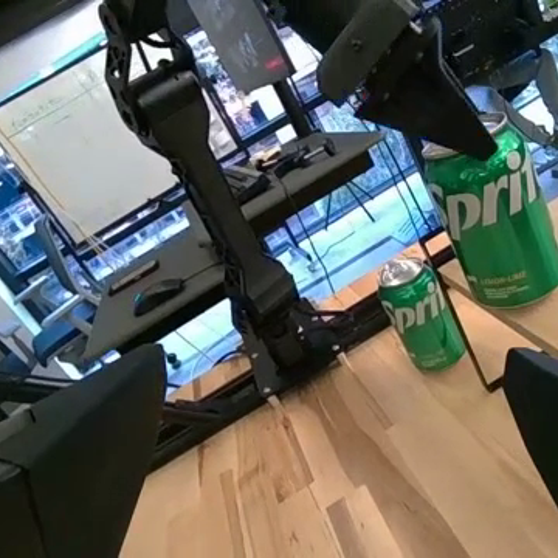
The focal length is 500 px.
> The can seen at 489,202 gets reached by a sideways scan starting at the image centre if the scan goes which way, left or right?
Right.
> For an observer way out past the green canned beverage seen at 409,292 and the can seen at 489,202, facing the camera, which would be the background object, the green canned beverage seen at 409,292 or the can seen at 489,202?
The can.
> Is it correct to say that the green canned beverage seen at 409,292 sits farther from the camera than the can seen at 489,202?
Yes.
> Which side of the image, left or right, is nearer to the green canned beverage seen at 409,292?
Right.
